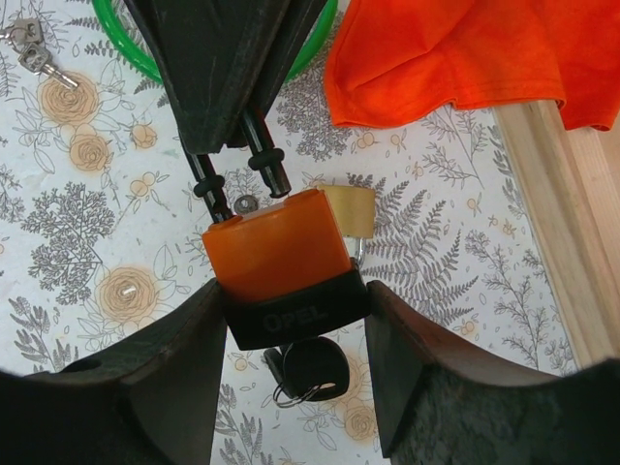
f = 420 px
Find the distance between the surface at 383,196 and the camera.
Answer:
13.7 inches
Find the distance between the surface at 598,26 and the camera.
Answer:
15.4 inches
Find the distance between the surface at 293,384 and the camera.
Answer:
5.7 inches
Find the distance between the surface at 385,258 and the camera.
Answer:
13.6 inches
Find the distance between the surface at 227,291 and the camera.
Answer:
5.2 inches
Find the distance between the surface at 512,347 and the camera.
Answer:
14.5 inches
